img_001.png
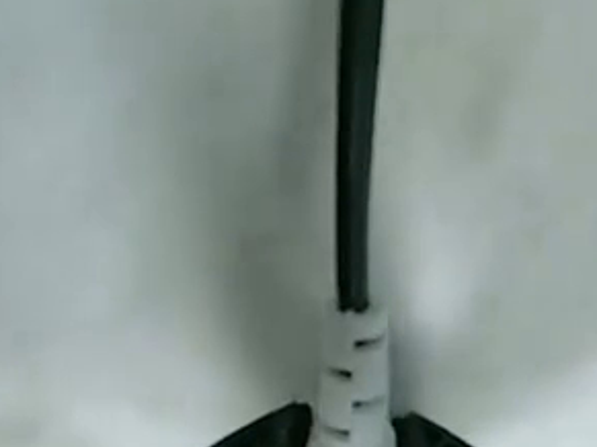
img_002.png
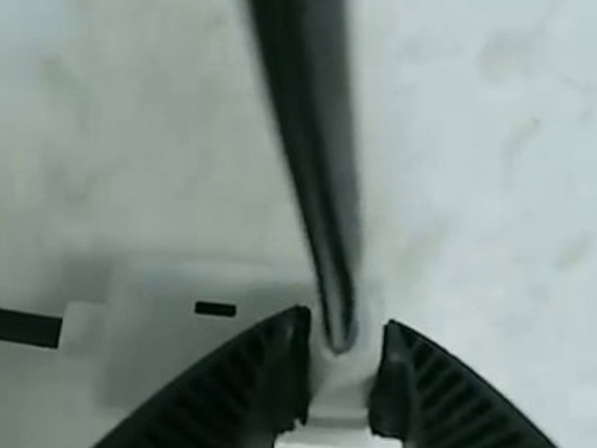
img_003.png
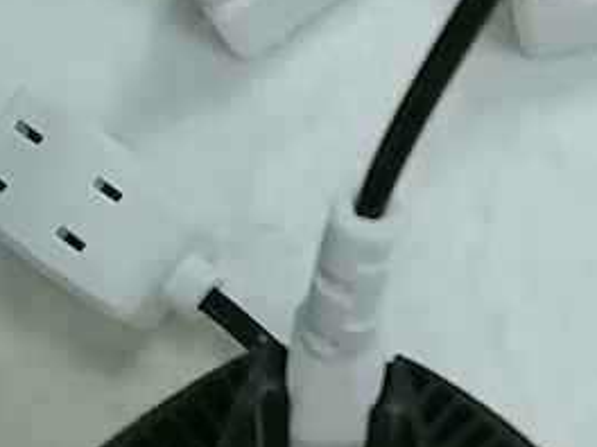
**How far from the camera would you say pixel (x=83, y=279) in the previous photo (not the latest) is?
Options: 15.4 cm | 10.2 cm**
15.4 cm

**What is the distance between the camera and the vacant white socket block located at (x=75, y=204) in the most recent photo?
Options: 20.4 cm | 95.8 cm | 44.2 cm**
20.4 cm

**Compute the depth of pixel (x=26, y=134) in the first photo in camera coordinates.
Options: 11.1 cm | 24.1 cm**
11.1 cm

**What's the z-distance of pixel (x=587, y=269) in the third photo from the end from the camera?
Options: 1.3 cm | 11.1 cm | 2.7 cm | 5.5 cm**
11.1 cm

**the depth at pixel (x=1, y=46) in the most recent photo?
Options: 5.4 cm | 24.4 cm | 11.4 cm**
24.4 cm

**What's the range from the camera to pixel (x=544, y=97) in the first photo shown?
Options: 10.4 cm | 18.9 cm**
10.4 cm

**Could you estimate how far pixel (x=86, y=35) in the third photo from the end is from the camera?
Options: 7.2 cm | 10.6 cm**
10.6 cm

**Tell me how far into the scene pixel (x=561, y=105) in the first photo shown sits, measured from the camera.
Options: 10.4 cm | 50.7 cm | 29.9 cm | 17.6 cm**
10.4 cm

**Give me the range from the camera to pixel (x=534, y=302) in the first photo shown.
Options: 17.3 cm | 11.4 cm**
11.4 cm

